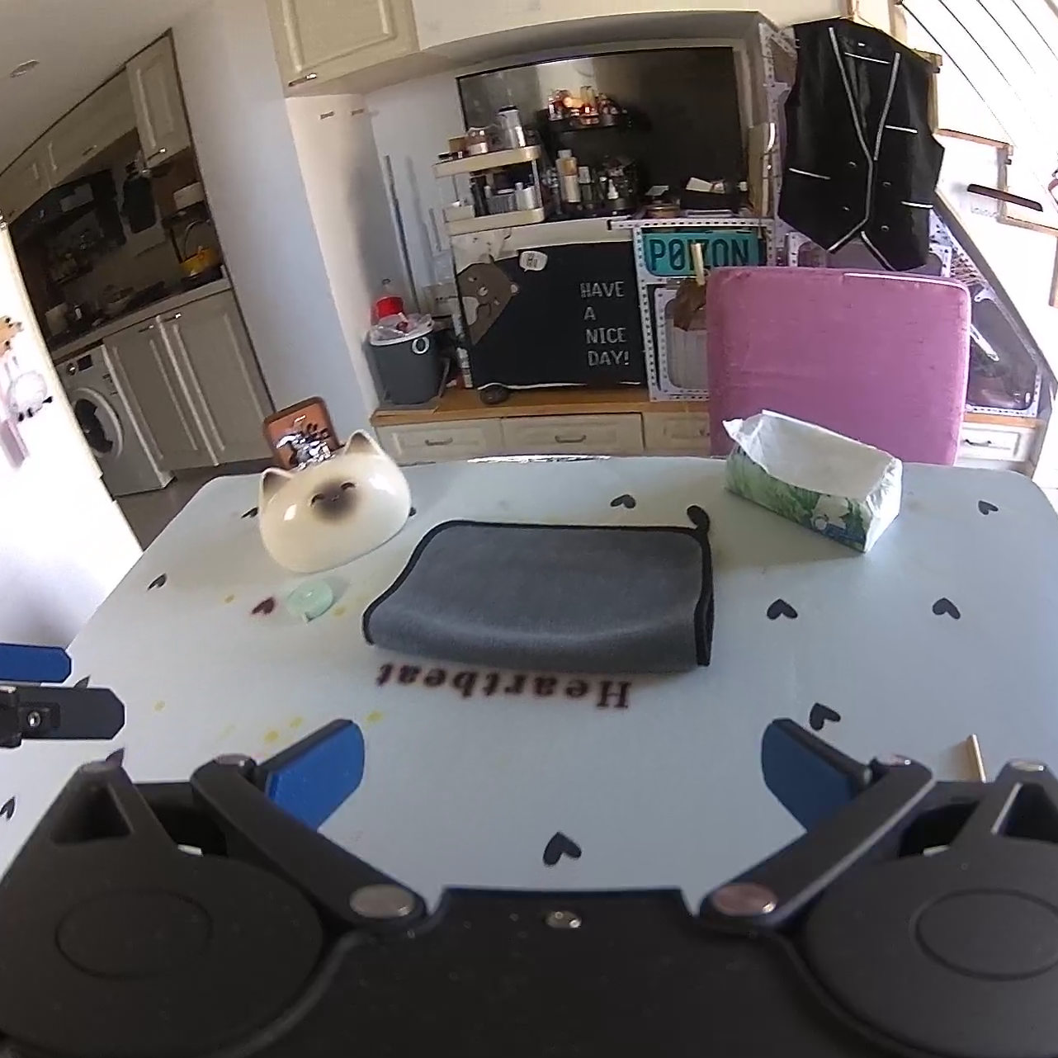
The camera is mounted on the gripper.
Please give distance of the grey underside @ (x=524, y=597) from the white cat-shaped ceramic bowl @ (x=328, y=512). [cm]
About 23.6 cm
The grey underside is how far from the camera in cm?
About 55.0 cm
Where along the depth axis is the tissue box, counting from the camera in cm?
About 53.9 cm
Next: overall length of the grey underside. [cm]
About 27.9 cm
